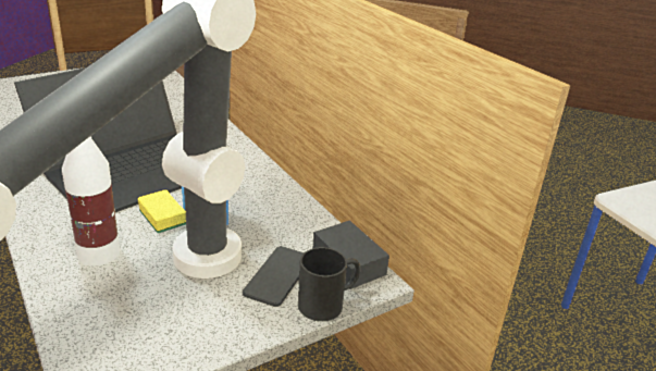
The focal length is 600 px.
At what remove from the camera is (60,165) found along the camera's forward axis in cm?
134.8

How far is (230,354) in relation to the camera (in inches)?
36.68

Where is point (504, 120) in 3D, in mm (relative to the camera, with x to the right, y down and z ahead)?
(338, -125, 1157)

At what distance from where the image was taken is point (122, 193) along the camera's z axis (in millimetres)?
1278

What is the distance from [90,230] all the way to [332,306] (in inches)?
17.45

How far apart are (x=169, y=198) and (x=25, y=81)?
0.422 m

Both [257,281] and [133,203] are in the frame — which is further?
[133,203]

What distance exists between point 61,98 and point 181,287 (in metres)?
0.423

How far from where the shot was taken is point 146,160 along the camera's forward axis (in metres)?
1.405

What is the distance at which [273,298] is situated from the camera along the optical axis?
103.4cm

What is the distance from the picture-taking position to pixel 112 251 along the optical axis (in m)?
1.095

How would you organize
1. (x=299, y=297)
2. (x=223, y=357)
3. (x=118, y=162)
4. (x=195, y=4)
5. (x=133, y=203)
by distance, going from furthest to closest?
(x=118, y=162)
(x=133, y=203)
(x=299, y=297)
(x=223, y=357)
(x=195, y=4)

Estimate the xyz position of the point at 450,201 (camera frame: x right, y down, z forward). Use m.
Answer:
(0.274, 0.036, 1.344)

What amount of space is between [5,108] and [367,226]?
1045mm

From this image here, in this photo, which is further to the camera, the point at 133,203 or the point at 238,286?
the point at 133,203

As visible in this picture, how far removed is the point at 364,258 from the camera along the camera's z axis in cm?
108.2

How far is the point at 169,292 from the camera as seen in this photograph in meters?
1.041
